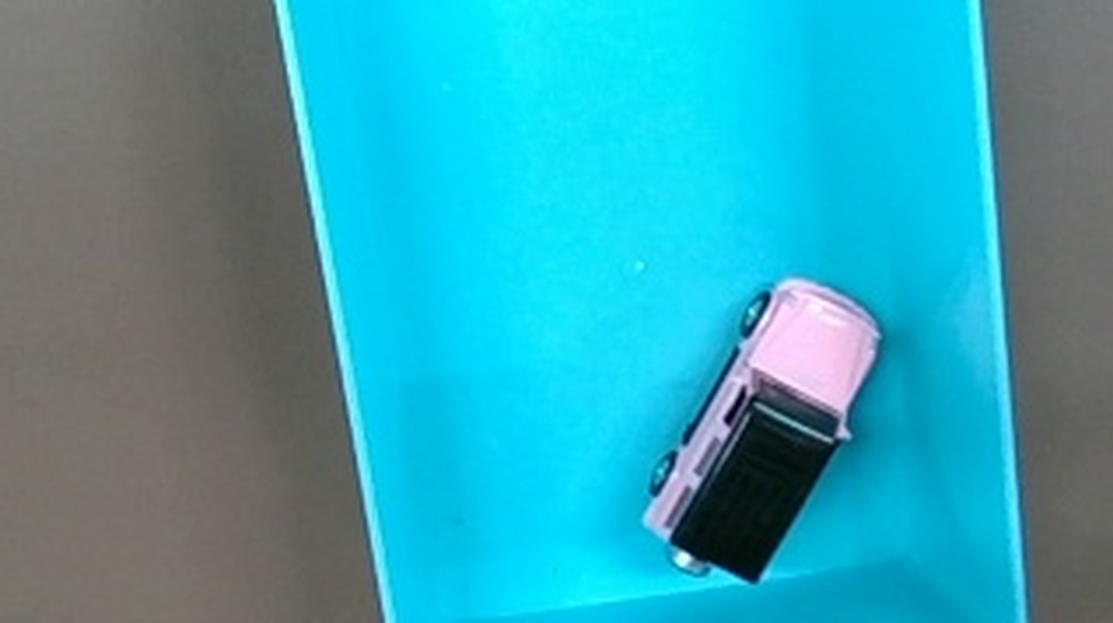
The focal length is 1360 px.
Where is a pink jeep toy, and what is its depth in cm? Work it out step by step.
Location: (736, 477)
Opposite edges: (683, 570), (843, 294)
Size in the image = √((843 - 683)² + (570 - 294)²) = 319 px
Real size ≈ 13.4 cm
Distance = focal length · real size / size in the image = 1360 · 13.4 / 319 = 57.1 cm
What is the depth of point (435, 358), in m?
0.601
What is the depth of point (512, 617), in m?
0.619
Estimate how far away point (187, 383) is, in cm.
60.4
